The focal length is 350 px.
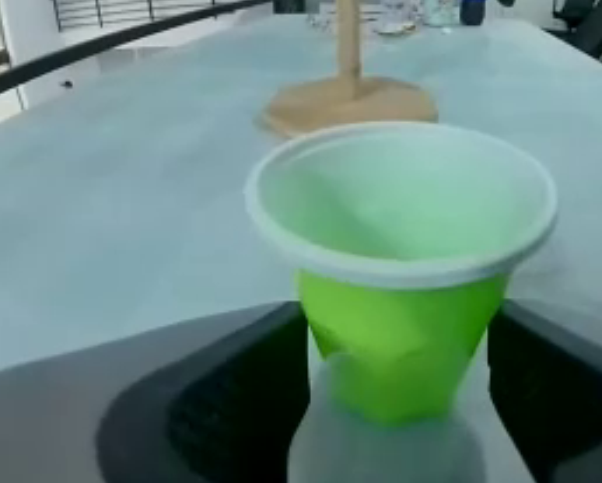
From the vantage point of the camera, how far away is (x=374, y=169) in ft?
0.324

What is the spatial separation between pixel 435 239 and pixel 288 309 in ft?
0.151

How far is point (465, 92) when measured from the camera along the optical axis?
13.04 inches

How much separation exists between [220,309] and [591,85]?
479mm

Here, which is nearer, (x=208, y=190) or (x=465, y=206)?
(x=465, y=206)

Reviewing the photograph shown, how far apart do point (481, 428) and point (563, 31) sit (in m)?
6.454

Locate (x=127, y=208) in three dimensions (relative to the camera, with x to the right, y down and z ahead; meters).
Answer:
(-0.113, -0.017, 0.232)

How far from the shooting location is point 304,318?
0.329 feet

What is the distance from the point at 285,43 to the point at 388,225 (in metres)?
0.600

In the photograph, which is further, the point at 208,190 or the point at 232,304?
the point at 208,190

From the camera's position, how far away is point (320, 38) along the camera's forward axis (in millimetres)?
605

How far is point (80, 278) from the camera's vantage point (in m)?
0.188

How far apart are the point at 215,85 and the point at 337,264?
1.359 feet

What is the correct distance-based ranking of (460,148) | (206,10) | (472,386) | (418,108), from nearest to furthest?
(460,148)
(472,386)
(418,108)
(206,10)

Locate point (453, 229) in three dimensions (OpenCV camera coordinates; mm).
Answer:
(43, -2, 96)

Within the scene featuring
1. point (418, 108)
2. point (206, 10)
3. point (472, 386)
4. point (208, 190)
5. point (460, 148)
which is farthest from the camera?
point (206, 10)

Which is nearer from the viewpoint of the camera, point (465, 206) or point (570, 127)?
point (465, 206)

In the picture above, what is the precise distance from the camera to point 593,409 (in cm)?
5.3

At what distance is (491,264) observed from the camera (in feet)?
0.203

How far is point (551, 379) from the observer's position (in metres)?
0.065

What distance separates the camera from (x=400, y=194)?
0.100m

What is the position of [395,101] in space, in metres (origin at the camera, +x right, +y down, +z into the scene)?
(0.085, -0.128, 0.300)

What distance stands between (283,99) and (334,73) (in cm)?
13.1
